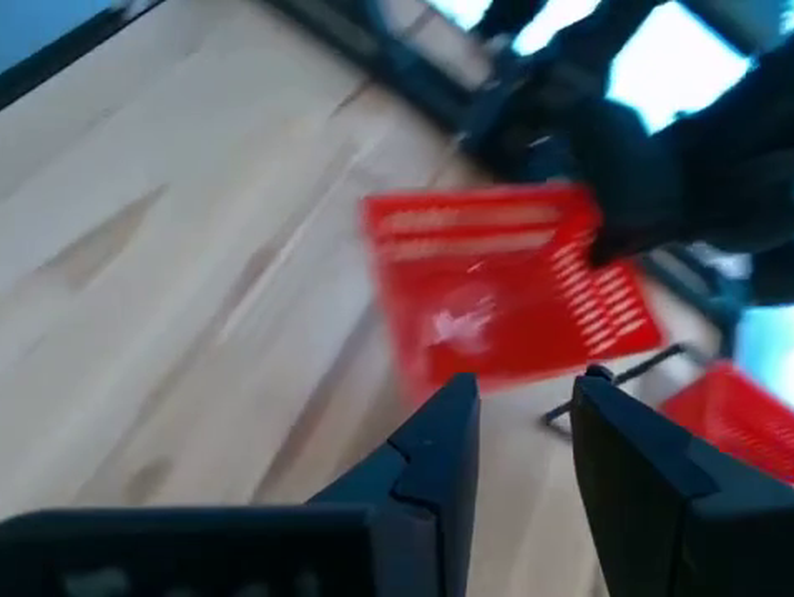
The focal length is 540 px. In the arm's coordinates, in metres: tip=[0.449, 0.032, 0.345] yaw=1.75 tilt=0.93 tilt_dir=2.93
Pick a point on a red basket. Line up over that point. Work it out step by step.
Red basket: pixel (723, 406)
Where the gripper would land: (270, 524)
Error right in the picture ≈ 0.303 m
Error up in the picture ≈ 0.088 m
Picture right, in the arm's axes = (cos(yaw), sin(yaw)) = (cos(1.75), sin(1.75)) = (-0.178, 0.984)
Picture up, in the arm's axes = (-sin(yaw), cos(yaw)) = (-0.984, -0.178)
Move = error right × picture right + error up × picture up = 0.303 × (-0.178, 0.984) + 0.088 × (-0.984, -0.178) = (-0.141, 0.282) m
Target = tip + move = (0.449, 0.032) + (-0.141, 0.282) = (0.308, 0.314) m
Length of the move = √((-0.141)² + 0.282²) = 0.315 m
Already lined up (within 0.02 m)? 0.315 ≥ 0.02, so no
